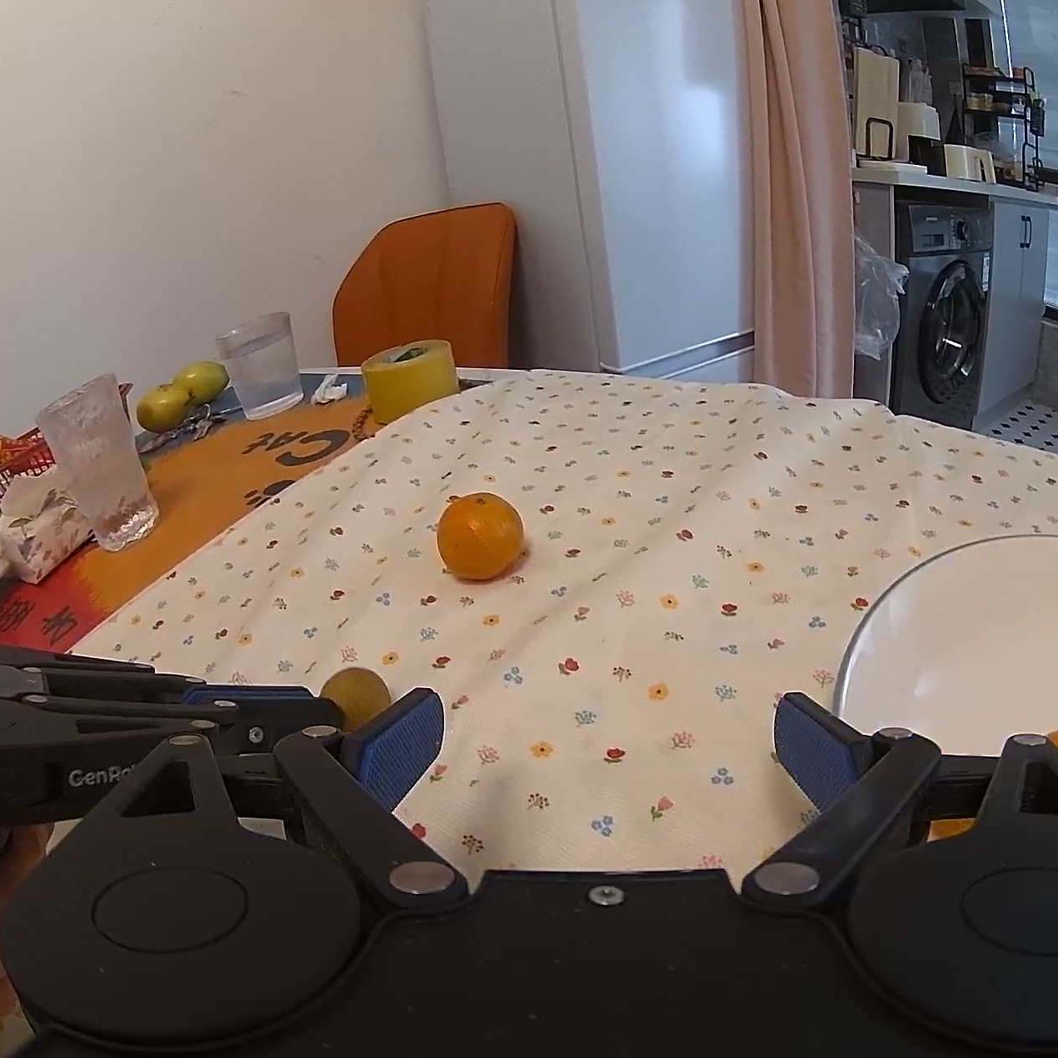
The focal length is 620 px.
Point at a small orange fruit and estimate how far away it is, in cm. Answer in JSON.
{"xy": [479, 531], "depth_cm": 27.8}
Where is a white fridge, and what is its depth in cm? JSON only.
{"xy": [604, 118], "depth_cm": 75.9}
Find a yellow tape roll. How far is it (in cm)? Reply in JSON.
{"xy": [405, 377], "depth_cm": 46.8}
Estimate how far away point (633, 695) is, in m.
0.22
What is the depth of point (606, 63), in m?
0.71
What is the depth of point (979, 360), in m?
1.70
